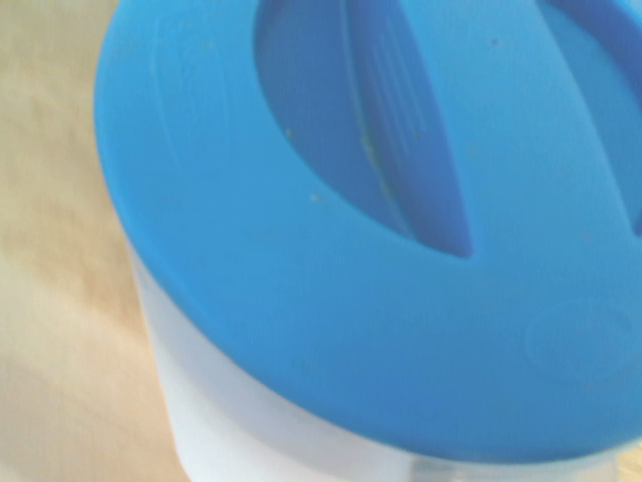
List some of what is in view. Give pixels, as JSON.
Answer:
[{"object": "blue lid", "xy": [250, 250]}]

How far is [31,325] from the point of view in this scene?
0.378 m

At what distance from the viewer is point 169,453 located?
1.196 ft

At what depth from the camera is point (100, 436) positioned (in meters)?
0.361

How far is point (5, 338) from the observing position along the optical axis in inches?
14.69

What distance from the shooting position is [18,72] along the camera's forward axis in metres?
0.440

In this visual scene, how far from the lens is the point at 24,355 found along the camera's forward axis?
371mm

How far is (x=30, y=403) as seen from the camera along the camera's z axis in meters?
0.362

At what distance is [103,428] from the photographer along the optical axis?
0.363 metres
